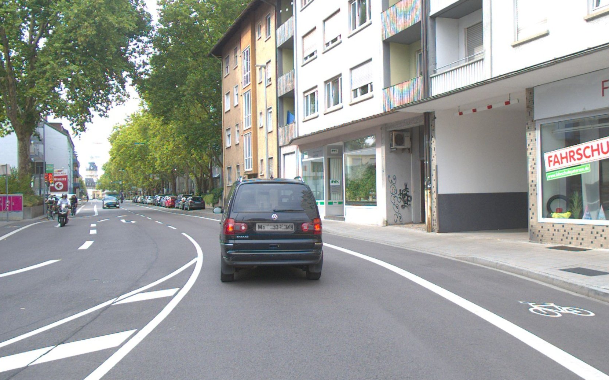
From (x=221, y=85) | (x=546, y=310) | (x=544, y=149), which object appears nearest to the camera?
(x=546, y=310)

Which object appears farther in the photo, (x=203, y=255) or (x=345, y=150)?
(x=345, y=150)

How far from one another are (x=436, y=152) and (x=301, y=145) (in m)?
12.5

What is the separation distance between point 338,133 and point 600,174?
13011 millimetres

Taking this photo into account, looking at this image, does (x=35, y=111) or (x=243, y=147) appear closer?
(x=243, y=147)

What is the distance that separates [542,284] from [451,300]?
234 cm

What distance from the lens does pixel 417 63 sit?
885 inches

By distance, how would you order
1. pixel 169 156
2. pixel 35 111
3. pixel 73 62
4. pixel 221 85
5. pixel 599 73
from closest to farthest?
1. pixel 599 73
2. pixel 73 62
3. pixel 221 85
4. pixel 35 111
5. pixel 169 156

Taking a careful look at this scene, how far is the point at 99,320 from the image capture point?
723cm

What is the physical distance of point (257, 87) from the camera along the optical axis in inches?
1559

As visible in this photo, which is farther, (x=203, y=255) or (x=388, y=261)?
(x=203, y=255)

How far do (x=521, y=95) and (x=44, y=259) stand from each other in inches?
529

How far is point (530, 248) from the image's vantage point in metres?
13.7

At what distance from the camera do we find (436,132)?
19.0 m

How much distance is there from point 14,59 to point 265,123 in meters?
38.5

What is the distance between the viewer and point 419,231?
2000cm

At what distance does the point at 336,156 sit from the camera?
28.5 metres

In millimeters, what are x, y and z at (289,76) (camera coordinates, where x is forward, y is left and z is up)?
(33077, 848, 6053)

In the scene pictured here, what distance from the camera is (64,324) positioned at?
712 cm

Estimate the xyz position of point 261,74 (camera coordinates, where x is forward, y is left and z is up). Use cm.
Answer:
(3841, 275, 712)

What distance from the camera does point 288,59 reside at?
116 ft

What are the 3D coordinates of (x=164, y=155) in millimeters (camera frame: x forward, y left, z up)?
(76159, 17841, 4175)

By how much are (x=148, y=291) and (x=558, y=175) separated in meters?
9.75
